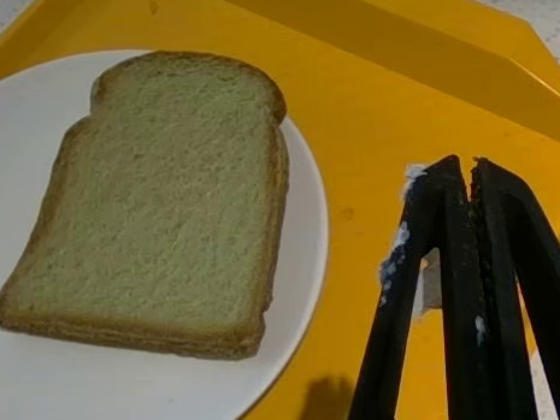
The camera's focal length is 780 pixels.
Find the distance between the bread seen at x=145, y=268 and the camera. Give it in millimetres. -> 321 mm, roughly.
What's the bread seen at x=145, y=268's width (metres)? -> 0.103 m or so.
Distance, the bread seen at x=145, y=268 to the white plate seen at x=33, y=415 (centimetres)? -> Just about 7.1 cm.
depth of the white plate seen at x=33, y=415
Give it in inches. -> 12.1 in or so.
